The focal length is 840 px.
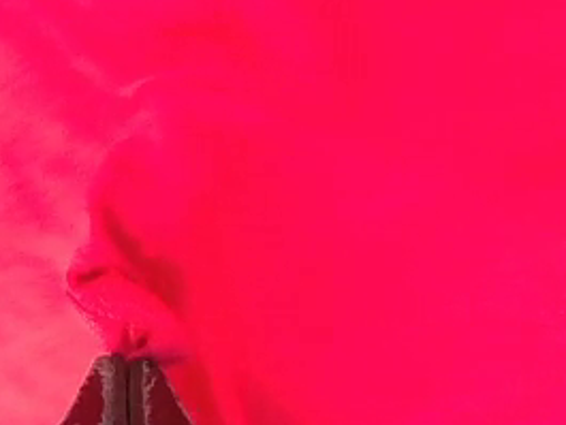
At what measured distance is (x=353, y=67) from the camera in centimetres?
15.9

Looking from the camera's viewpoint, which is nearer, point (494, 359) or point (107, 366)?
point (107, 366)

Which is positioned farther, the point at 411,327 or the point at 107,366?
the point at 411,327

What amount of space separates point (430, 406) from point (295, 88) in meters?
0.073

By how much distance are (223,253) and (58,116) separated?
4.4cm

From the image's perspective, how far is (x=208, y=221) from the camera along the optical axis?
0.173 meters

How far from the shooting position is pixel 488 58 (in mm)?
157

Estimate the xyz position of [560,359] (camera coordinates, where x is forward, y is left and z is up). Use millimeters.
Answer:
(175, -54, -29)

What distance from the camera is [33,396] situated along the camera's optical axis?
0.196 m

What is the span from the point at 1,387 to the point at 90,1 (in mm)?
96

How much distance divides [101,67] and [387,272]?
0.070m

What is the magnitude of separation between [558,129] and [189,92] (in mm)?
67

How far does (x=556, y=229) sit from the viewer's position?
167 millimetres

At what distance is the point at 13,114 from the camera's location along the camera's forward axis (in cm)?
17.1

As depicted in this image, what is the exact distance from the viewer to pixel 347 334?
0.179 m

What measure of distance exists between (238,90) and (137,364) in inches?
2.25

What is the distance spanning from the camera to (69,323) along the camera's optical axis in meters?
0.187

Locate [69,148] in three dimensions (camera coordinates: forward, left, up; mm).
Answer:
(172, 45, 14)

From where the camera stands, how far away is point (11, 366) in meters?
0.193

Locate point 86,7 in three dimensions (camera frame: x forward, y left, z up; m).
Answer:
(0.161, 0.038, 0.040)
